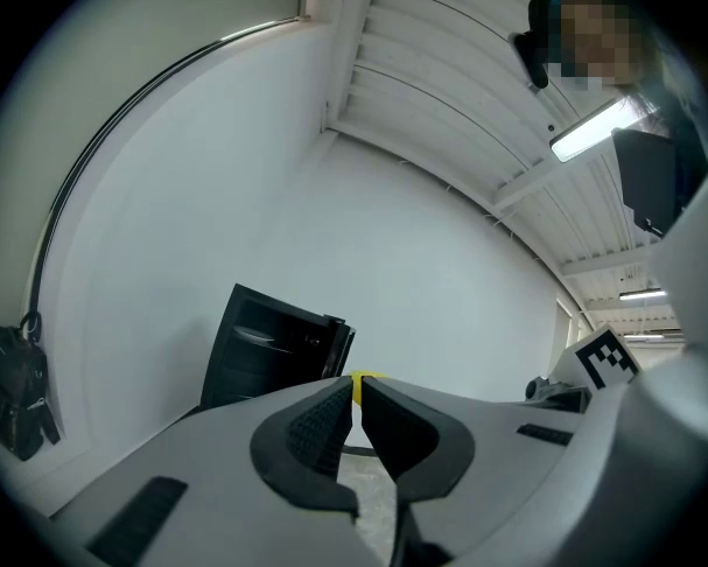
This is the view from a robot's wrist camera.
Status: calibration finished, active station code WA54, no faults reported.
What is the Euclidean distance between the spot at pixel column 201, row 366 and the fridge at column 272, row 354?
about 0.63 m
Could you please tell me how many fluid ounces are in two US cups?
Two US cups equal 16 US fluid ounces.
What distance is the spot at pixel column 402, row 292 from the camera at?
about 1.39 m
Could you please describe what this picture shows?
A wide-angle view past a gripper's dark fingers shows a white-walled room with a black box-like object, a black bag on the left, a block with a black-and-white marker on the right, and a partly visible person under ceiling lights.
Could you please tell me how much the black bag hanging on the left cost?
Can't tell its price from the photo.
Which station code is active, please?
WA54
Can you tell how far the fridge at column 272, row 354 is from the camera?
about 0.77 m
